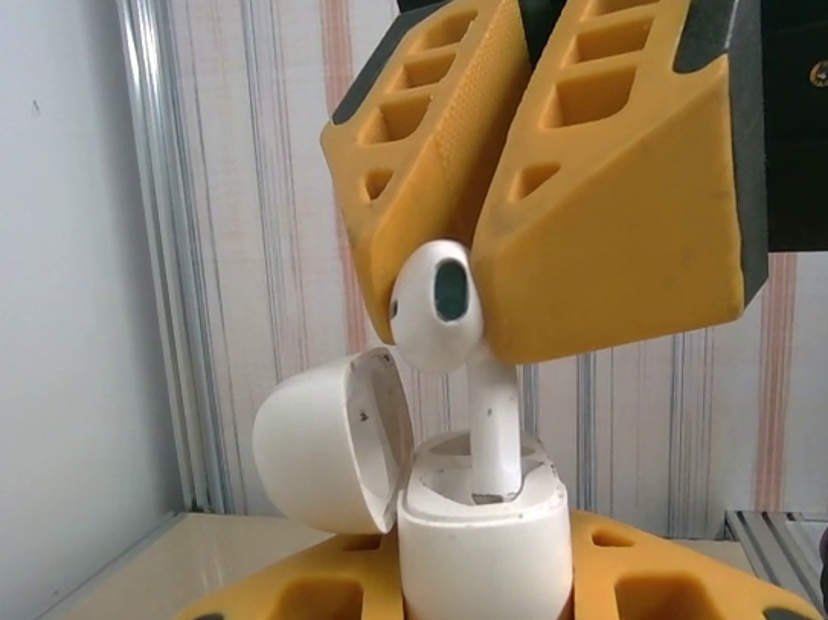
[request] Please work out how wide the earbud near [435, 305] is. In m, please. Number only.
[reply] 0.011
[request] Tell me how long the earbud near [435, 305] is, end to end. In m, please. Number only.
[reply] 0.015
